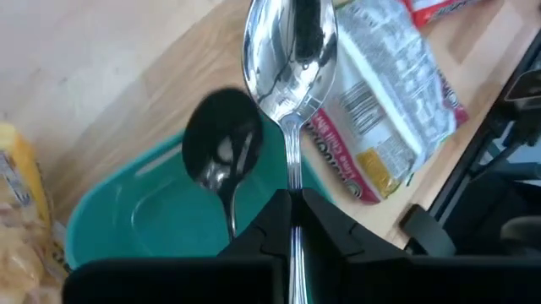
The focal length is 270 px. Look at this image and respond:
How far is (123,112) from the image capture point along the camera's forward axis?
6.42 inches

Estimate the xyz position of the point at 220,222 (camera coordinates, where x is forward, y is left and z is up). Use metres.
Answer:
(0.176, 0.034, -0.044)

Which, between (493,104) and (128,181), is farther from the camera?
(493,104)

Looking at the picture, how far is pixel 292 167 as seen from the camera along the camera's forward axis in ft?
0.357

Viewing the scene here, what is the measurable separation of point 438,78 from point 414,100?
1.41 inches

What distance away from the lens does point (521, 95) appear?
0.819 ft

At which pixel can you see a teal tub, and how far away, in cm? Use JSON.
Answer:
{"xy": [128, 212], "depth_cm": 15.7}

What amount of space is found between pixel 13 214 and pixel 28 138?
0.060 meters

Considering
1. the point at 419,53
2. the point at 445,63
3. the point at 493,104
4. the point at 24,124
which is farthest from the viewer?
the point at 493,104

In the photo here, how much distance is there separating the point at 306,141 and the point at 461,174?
0.533 feet

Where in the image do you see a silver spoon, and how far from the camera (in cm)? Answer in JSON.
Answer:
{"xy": [292, 51], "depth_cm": 10.6}

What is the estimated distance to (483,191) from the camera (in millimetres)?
266

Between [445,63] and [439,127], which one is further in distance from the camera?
[445,63]

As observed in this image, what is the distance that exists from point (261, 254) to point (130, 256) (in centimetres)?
12.8

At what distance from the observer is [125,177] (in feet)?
0.383

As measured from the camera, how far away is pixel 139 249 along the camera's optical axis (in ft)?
0.523

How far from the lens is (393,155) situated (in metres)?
0.181

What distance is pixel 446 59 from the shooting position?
0.253m

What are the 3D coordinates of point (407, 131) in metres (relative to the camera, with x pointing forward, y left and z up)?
(0.177, -0.088, 0.015)
